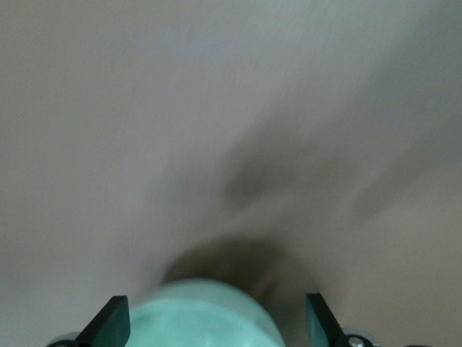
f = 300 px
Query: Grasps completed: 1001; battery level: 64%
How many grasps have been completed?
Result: 1001 grasps
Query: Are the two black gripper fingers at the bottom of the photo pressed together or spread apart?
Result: spread apart
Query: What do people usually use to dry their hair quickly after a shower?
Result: People usually use a hair dryer.
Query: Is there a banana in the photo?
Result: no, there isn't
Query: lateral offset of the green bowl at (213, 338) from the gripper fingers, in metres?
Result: left 0.008 m
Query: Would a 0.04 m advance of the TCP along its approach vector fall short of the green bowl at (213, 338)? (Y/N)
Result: Y
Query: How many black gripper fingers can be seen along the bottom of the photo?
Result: There are two black gripper fingers.
